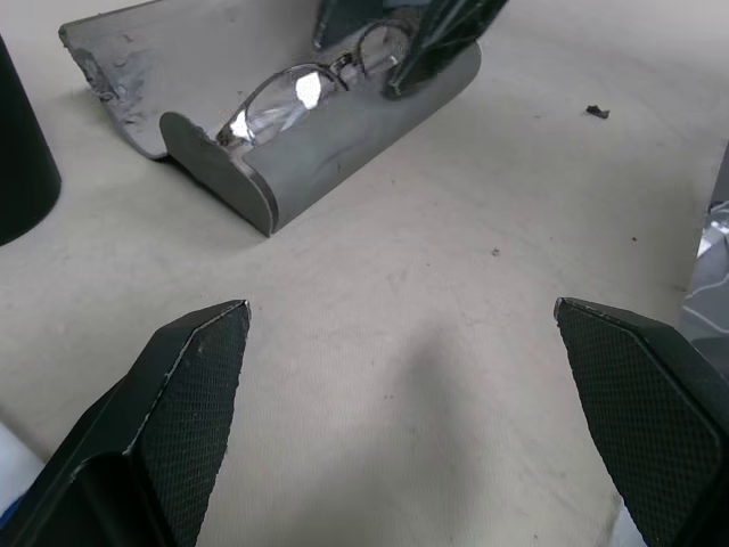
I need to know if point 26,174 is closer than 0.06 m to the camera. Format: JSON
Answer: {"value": false}
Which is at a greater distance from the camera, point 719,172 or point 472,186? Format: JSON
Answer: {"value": "point 719,172"}
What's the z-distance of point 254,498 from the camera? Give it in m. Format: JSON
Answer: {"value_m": 0.111}
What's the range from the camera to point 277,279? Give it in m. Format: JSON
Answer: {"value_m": 0.154}
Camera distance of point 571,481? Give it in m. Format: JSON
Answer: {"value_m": 0.122}
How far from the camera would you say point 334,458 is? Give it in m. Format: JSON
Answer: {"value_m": 0.119}
